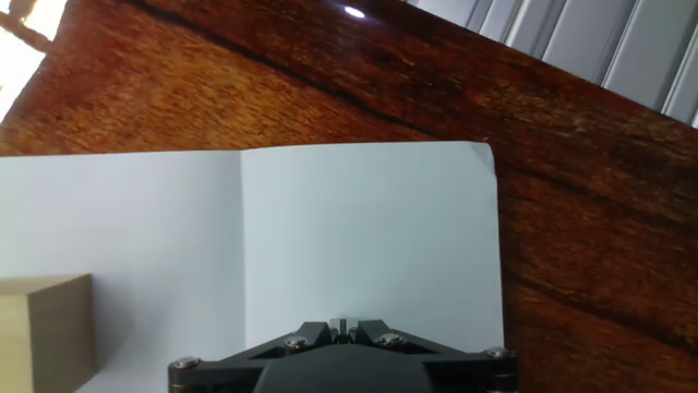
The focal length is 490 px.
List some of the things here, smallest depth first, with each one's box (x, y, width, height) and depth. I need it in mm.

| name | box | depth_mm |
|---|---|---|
| wooden block | [0, 275, 96, 118] | 239 |
| white paper sheet | [242, 142, 261, 210] | 283 |
| white paper sheet | [0, 152, 243, 241] | 283 |

